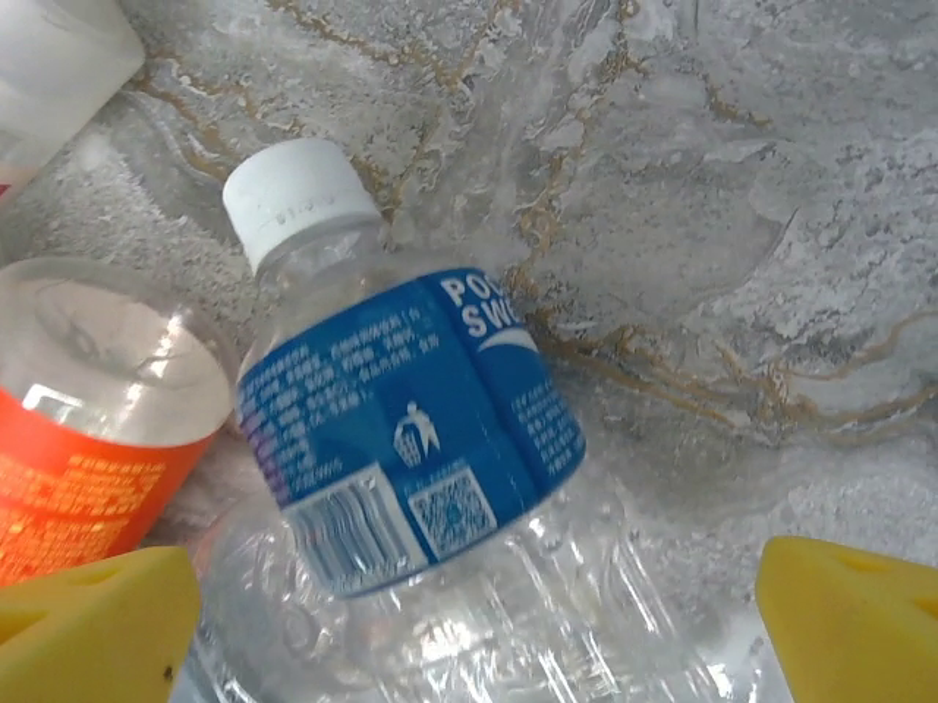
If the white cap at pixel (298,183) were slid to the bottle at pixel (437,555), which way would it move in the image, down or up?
down
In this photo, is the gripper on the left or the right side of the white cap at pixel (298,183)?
right
